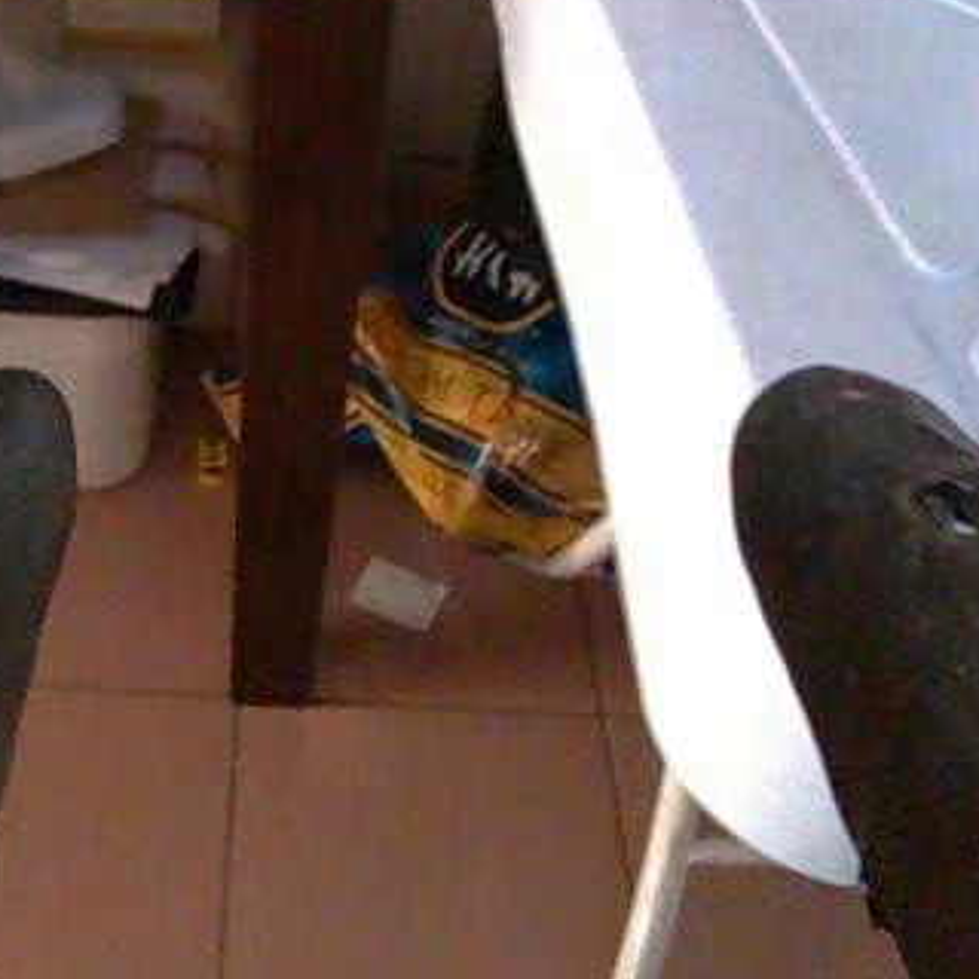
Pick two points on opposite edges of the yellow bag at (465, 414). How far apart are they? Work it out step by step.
Physical span ≈ 24.7 cm
Edge pixels: (428, 240), (494, 548)
Span in the image = √((494 - 428)² + (548 - 240)²) = 315 px
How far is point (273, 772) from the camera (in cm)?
84.7
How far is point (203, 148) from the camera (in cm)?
95.6
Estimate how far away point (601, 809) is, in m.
0.847
